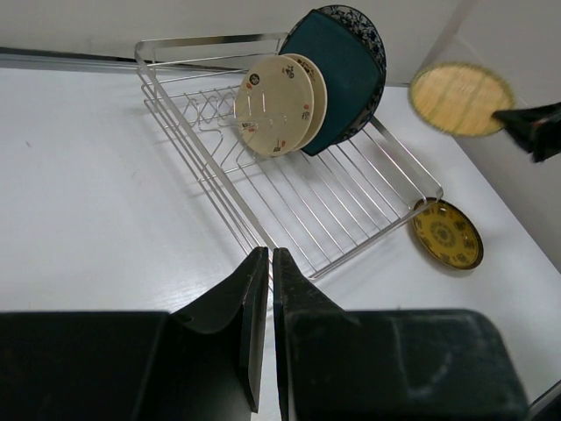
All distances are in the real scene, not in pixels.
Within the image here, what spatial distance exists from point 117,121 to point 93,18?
0.573ft

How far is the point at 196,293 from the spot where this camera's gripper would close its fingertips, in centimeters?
28.7

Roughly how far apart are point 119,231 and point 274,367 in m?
0.245

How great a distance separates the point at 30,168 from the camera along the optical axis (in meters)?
0.418

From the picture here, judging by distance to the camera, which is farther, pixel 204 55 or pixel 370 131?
pixel 370 131

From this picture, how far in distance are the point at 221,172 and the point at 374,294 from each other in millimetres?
281

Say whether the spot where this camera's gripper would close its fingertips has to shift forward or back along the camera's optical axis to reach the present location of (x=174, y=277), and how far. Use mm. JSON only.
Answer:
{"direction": "forward", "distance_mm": 260}

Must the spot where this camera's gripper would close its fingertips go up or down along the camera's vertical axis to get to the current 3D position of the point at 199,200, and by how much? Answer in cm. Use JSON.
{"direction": "up", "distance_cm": 3.7}

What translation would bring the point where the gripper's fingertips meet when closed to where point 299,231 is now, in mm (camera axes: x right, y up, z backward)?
(30, -7, -365)

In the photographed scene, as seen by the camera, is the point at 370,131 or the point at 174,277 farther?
the point at 370,131

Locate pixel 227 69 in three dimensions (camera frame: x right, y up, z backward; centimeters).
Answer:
(-11.0, 28.9, -67.7)

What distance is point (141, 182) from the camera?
0.464 m

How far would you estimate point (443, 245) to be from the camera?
604mm

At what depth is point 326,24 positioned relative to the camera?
1.708 feet

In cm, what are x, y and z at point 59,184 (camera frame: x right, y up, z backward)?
(-27.7, 3.8, -42.0)

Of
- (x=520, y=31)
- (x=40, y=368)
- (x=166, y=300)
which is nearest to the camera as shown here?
(x=40, y=368)

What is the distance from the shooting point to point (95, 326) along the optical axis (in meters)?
0.034

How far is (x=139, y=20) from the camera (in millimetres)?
557

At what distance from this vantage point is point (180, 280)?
410 mm

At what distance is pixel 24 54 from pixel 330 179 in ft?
1.689

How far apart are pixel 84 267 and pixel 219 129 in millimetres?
303

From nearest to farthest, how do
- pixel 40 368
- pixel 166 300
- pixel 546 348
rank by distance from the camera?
pixel 40 368 < pixel 166 300 < pixel 546 348

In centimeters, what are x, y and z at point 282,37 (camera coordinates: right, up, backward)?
(0.0, 31.8, -60.8)

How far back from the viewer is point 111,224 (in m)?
0.418

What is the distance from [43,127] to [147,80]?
0.617 ft

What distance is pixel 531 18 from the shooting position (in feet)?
2.320
